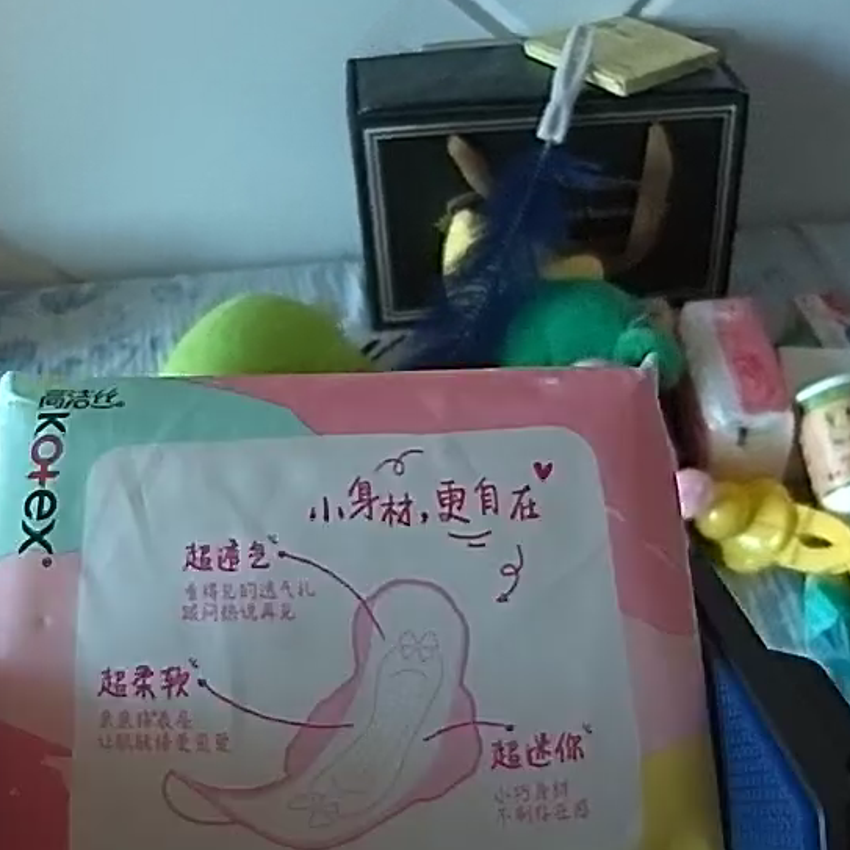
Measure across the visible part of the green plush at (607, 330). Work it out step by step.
Physical size ≈ 9.7 cm
Endpoints: (516, 317), (674, 340)
Size in pixels = √((674 − 516)² + (340 − 317)²) = 160 px
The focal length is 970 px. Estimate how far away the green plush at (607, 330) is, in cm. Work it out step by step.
Depth = focal length × physical size ÷ size in pixels = 970 × 9.7 ÷ 160 = 58.8 cm
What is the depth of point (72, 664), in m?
0.088
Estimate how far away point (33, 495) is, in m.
0.099
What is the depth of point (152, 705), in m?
0.086
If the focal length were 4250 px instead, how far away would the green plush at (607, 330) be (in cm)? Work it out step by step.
Depth = focal length × physical size ÷ size in pixels = 4250 × 9.7 ÷ 160 = 257.7 cm
